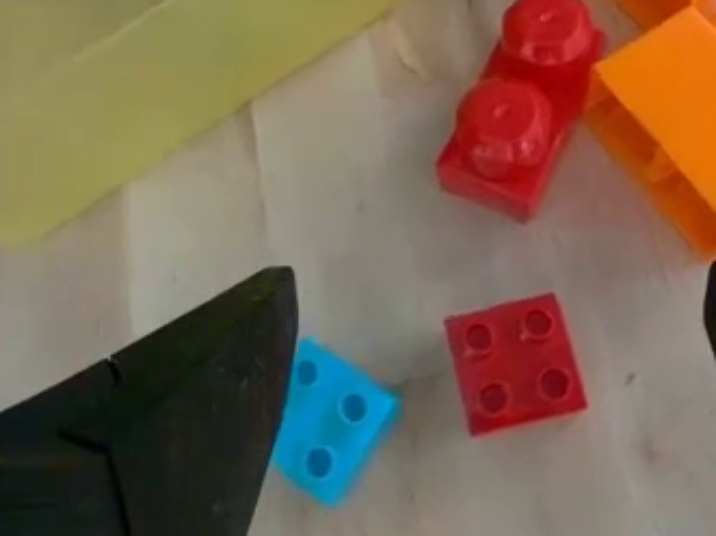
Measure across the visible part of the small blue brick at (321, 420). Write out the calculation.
True size: about 3.1 cm
Edge pixels: (287, 474), (355, 369)
Apparent size = sqrt((355 - 287)^2 + (474 - 369)^2) = 125 px
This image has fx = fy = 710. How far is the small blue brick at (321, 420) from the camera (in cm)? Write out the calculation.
Distance from the camera = focal length * true size / apparent size = 710 * 3.1 / 125 = 17.6 cm
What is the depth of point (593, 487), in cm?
19.1
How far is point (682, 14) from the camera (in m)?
0.21
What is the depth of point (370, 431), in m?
0.18
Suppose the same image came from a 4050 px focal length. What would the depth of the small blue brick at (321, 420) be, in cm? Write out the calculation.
Distance from the camera = focal length * true size / apparent size = 4050 * 3.1 / 125 = 100.4 cm
